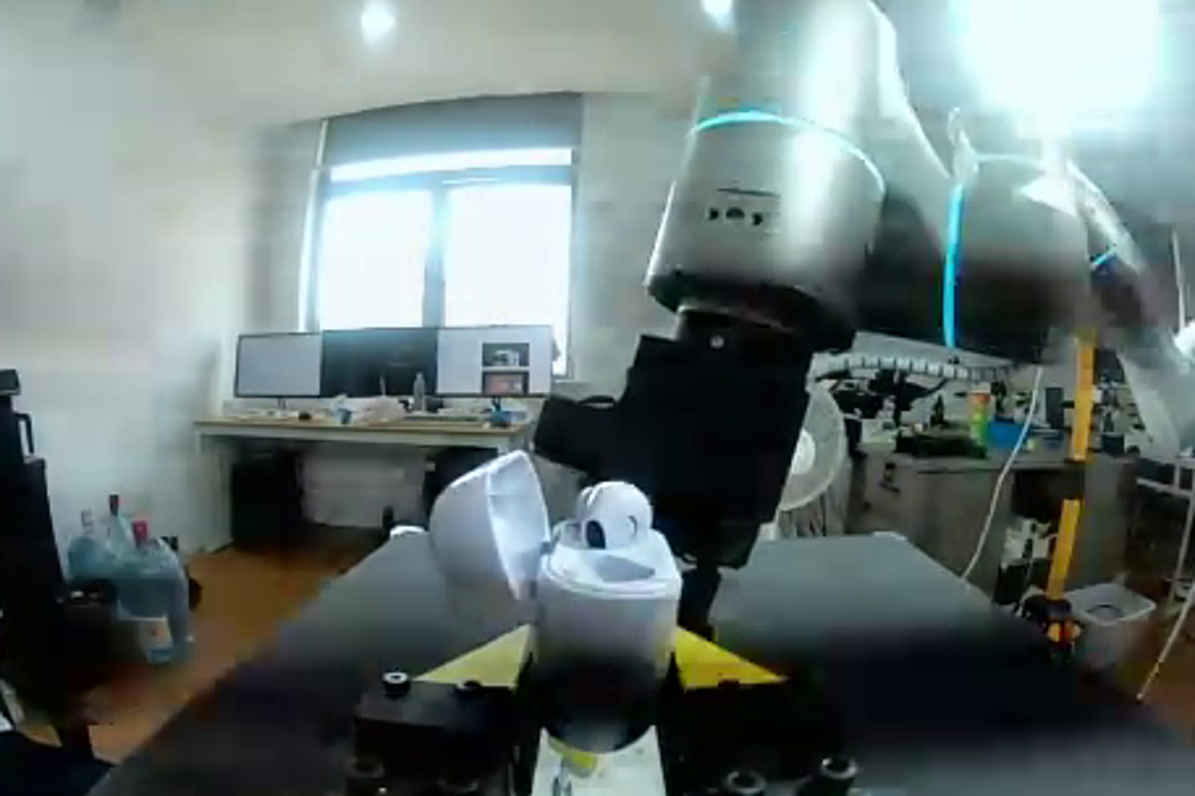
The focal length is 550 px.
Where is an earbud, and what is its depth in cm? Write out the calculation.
Location: (614, 514)
Opposite edges: (577, 515), (651, 515)
Size in the image = 651 - 577 = 74 px
Physical size ≈ 1.5 cm
Depth = focal length · physical size / size in the image = 550 · 1.5 / 74 = 11.1 cm
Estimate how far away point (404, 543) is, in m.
0.652
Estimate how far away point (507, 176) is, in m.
2.866
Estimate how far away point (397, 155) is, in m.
2.839
